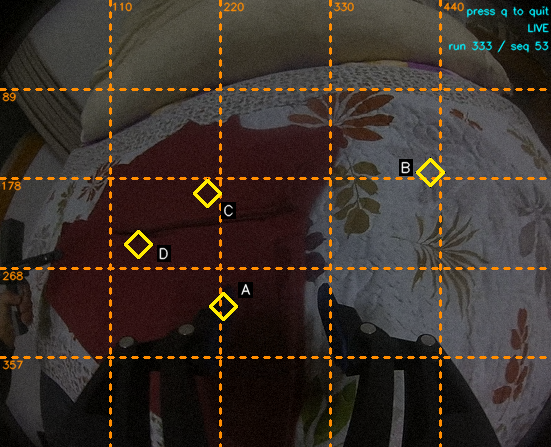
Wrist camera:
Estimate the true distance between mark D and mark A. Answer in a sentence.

I'd say 21.6 centimeters.

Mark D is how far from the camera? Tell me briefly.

Around 23.5 centimeters.

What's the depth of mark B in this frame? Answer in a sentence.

The camera is 16.7 centimeters from mark B.

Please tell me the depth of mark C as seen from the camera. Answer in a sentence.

Mark C sits about 24.5 centimeters away.

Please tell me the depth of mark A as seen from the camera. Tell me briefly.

8.8 centimeters, roughly.

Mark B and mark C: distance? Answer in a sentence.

They're about 25.6 centimeters apart.

